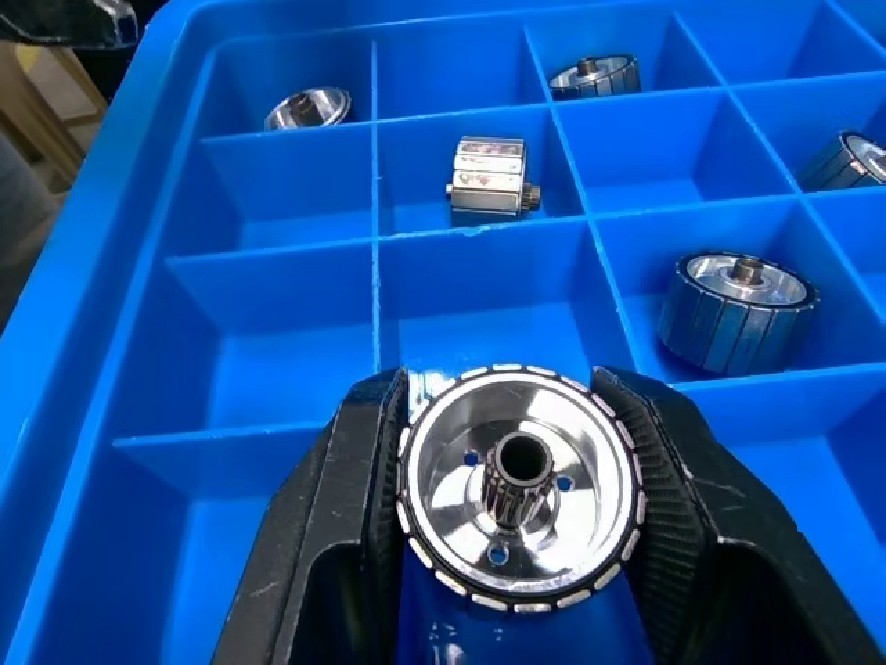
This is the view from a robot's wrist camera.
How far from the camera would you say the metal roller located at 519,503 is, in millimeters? 73 millimeters
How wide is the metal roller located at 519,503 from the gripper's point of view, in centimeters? 3.4 centimeters
